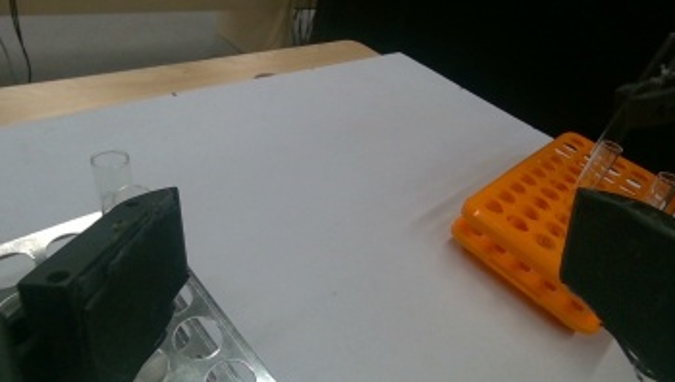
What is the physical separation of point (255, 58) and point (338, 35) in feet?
3.15

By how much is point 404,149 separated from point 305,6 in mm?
1540

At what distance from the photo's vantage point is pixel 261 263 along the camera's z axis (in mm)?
291

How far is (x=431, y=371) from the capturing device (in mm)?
256

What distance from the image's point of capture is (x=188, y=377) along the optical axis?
15.0 cm

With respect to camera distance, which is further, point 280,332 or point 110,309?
point 280,332

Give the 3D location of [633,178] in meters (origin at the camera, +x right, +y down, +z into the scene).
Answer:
(0.294, -0.012, 0.419)

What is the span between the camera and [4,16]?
122.9 cm

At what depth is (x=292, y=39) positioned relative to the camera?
183.9 cm

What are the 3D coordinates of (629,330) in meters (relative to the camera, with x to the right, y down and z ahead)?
(0.054, 0.026, 0.078)

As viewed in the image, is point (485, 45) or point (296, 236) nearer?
point (296, 236)

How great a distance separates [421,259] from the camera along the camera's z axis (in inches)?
13.05

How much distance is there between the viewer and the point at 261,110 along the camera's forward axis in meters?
0.45

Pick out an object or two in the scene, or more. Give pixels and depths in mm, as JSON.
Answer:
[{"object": "metal rack", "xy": [213, 373], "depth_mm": 154}, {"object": "held tube", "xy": [606, 155], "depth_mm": 301}, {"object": "orange rack", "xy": [527, 228], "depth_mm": 315}]

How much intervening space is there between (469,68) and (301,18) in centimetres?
84.9

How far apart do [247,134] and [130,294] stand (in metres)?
0.35

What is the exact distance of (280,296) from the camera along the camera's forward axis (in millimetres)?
273

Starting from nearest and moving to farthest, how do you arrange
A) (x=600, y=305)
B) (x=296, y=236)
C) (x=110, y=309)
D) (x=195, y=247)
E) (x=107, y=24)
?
1. (x=110, y=309)
2. (x=600, y=305)
3. (x=195, y=247)
4. (x=296, y=236)
5. (x=107, y=24)
